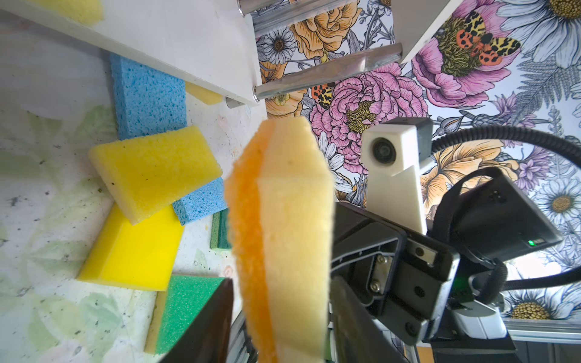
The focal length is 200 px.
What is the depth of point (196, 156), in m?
0.249
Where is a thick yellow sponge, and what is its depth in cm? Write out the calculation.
Pixel: (152, 169)
Endpoints: (108, 189), (203, 135)
Apparent size = sqrt((203 - 108)^2 + (189 - 135)^2) = 109 px
Actual size ≈ 11.5 cm
Depth = focal length * actual size / apparent size = 200 * 11.5 / 109 = 21.1 cm
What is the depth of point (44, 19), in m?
0.125
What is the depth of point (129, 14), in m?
0.170
